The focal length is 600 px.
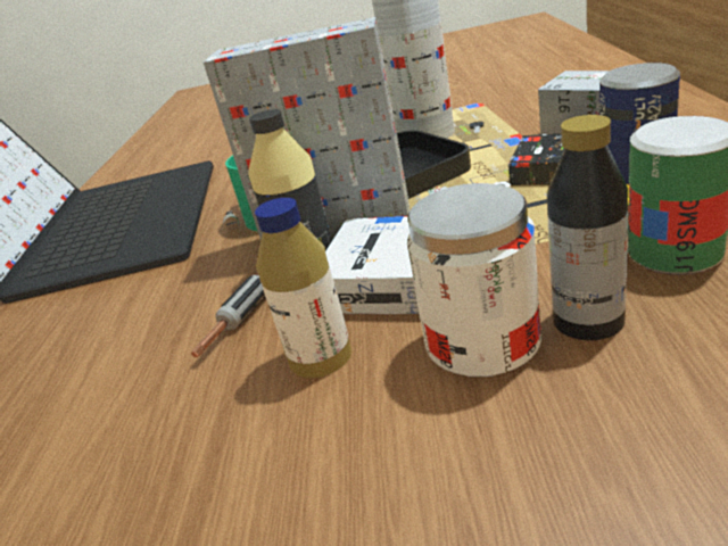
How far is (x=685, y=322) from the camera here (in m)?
0.443

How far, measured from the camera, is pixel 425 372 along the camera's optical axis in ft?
1.487

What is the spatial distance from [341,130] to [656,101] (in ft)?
1.005

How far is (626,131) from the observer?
607 millimetres

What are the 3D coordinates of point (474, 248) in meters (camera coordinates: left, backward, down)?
(-0.070, -0.380, -0.015)

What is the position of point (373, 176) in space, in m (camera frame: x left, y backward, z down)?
(-0.010, -0.614, -0.098)

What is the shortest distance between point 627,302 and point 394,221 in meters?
0.225

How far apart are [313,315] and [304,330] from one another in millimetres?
14

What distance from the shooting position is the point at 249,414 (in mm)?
453

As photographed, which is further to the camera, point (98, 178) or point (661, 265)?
point (98, 178)

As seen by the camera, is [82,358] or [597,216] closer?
[597,216]

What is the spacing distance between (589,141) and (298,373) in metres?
0.271

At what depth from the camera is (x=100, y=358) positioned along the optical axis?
1.837ft

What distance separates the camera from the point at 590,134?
1.239 ft

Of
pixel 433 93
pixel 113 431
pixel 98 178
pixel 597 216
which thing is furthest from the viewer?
pixel 98 178

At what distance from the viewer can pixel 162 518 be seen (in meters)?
0.385

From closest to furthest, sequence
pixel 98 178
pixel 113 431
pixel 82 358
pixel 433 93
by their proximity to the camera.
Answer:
1. pixel 113 431
2. pixel 82 358
3. pixel 433 93
4. pixel 98 178

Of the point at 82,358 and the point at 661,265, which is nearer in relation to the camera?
the point at 661,265

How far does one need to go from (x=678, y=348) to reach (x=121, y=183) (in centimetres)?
84.0

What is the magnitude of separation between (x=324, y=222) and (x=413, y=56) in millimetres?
335

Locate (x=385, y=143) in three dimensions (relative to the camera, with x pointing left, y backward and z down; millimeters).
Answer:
(-21, -595, -127)

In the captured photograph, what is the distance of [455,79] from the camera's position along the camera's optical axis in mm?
1148

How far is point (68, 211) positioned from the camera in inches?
35.57
